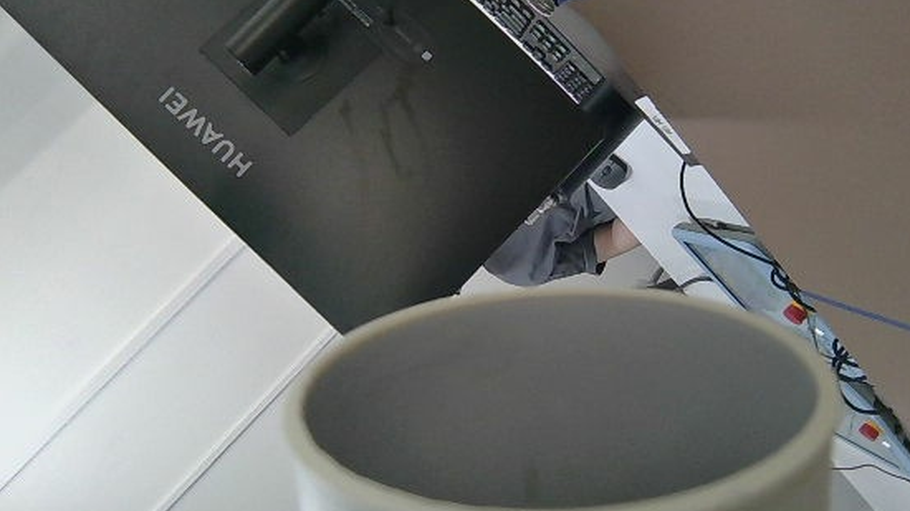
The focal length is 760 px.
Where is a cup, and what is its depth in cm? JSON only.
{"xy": [540, 458], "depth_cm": 15.6}
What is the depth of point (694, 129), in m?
0.674
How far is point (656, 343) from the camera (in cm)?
14.8
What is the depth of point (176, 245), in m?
2.394
